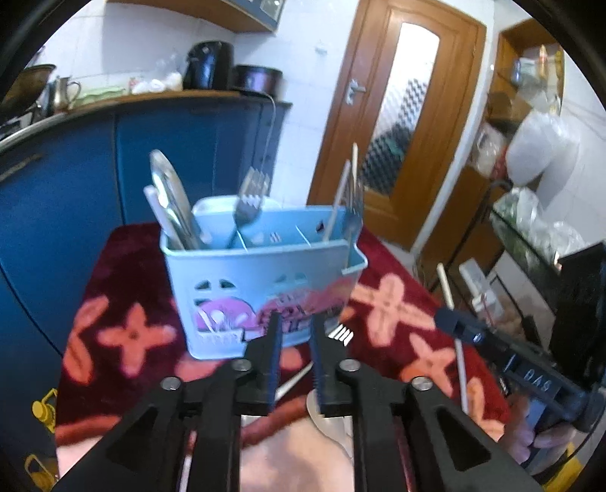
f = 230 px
Is the spot at pixel [311, 97] nearer to the camera than the spot at pixel [316, 204], or the other way round? The spot at pixel [311, 97].
Where along the depth axis is the spot at pixel [311, 300], counting from the camera? Report lengths in feet. 0.7 ft.
i need the depth for the spot at pixel [302, 415]
Report lengths in feet. 0.6 ft.
Need depth of the spot at pixel [437, 109] from the camera. Report lengths in feet. 3.5 ft.
